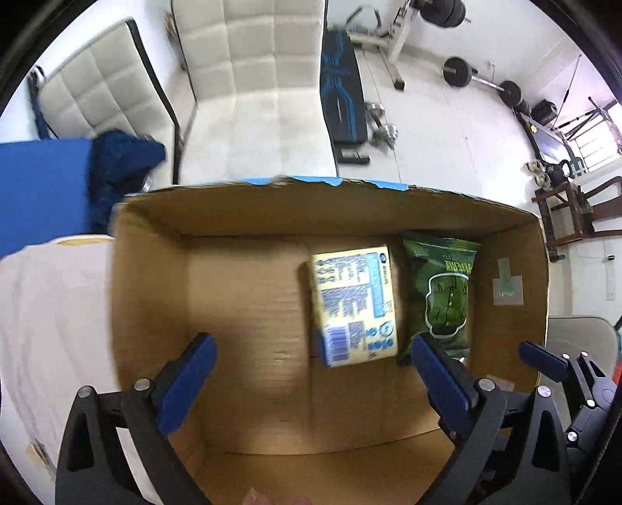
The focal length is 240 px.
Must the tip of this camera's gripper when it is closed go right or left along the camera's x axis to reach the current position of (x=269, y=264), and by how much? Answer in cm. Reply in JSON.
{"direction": "left", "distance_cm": 4.0}

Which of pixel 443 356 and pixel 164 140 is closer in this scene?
pixel 443 356

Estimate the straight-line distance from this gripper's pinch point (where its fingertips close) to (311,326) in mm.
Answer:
86

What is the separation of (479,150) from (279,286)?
1.613m

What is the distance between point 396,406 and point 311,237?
202 mm

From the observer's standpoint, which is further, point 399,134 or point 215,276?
point 399,134

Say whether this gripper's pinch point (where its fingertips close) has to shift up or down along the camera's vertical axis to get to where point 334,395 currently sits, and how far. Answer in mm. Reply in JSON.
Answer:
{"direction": "down", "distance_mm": 94}

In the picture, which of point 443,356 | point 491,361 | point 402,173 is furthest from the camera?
point 402,173

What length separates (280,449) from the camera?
0.636 ft

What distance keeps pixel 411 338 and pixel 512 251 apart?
137 millimetres

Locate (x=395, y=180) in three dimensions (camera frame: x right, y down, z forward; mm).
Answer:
(382, -391, 1014)

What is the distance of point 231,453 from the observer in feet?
0.605

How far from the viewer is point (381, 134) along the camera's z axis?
95.4 centimetres

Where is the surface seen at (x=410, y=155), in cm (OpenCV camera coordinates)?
(49.1, -54.9, 104.6)

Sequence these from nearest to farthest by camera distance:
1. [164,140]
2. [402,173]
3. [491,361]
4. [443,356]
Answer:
1. [443,356]
2. [491,361]
3. [164,140]
4. [402,173]

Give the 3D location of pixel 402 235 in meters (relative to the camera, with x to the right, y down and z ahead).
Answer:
(0.086, -0.028, 0.219)

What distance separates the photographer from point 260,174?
1.780ft

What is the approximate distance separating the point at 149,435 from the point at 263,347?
0.169 meters

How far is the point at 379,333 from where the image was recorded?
175 millimetres

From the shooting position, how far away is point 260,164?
0.545 metres

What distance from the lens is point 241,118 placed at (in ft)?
1.821

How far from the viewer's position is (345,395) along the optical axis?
0.693 feet

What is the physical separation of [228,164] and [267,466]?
0.608m

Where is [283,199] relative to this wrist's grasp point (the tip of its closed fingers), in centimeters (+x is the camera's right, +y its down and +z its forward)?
(-1.8, -7.5, 1.6)

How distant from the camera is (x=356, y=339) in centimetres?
17.4

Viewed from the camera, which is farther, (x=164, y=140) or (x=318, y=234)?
(x=164, y=140)

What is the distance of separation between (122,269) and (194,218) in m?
0.070
